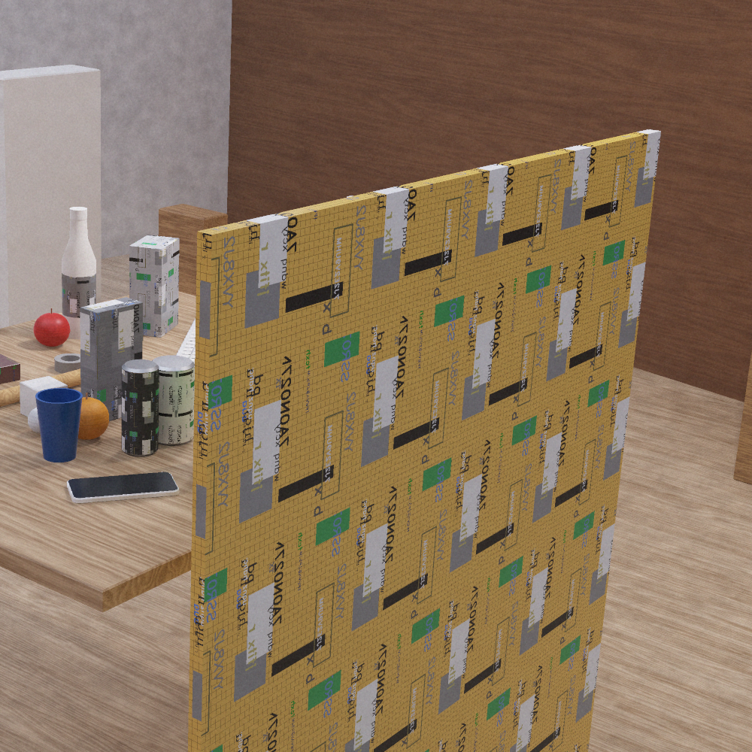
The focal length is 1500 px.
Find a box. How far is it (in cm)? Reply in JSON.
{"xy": [109, 349], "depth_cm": 225.8}
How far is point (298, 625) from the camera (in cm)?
181.9
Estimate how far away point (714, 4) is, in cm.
463.2
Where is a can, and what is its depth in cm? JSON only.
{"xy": [140, 407], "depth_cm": 214.0}
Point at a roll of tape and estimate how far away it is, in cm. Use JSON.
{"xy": [67, 362], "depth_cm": 248.8}
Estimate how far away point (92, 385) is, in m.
2.264
